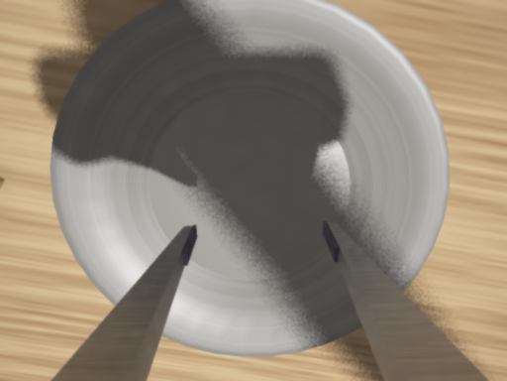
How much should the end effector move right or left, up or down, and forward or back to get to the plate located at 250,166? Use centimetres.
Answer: 0.4cm left, 1.5cm up, 3.7cm forward.
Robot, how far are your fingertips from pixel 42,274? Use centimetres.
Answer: Around 14.0cm.
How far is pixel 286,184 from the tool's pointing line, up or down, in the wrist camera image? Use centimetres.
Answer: 0.6cm up.
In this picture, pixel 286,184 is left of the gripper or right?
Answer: Right.
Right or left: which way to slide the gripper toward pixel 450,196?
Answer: Right.
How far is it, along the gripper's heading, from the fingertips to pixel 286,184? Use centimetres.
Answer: Around 3.7cm.
